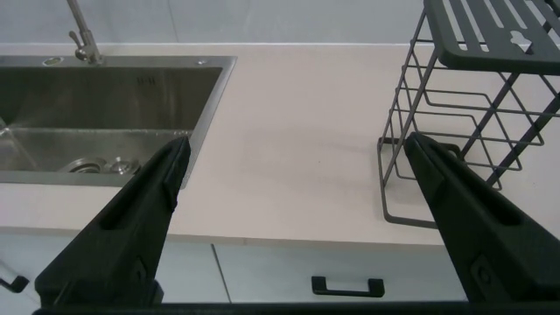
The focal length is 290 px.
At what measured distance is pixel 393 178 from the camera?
378 millimetres

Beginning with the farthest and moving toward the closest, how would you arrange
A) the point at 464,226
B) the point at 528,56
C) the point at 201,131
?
the point at 201,131
the point at 528,56
the point at 464,226

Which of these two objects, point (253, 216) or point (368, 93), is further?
point (368, 93)

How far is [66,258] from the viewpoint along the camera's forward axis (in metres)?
0.069

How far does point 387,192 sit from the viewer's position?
360mm

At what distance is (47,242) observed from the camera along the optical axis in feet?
1.215

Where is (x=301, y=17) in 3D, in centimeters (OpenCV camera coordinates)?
(5.8, -35.2, 69.3)

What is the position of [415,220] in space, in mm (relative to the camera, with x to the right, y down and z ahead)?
(156, 67, 322)

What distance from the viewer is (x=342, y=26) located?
2.319 feet

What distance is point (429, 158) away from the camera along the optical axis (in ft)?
0.367

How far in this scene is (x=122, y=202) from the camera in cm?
8.7

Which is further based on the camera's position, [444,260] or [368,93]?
[368,93]

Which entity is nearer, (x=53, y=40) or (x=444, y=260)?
(x=444, y=260)

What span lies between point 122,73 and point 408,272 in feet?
2.230

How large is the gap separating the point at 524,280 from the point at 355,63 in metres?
0.644

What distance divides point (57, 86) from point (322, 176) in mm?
667

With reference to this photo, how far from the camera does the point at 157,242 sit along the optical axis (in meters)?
0.094

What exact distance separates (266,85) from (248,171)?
244 millimetres

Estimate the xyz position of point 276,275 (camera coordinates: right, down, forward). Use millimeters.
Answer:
(-2, 158, 400)

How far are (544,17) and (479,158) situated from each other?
220 millimetres

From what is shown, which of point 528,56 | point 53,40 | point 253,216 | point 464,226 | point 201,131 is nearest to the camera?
point 464,226

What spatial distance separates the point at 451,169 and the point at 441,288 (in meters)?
0.394

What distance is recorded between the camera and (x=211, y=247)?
355 millimetres
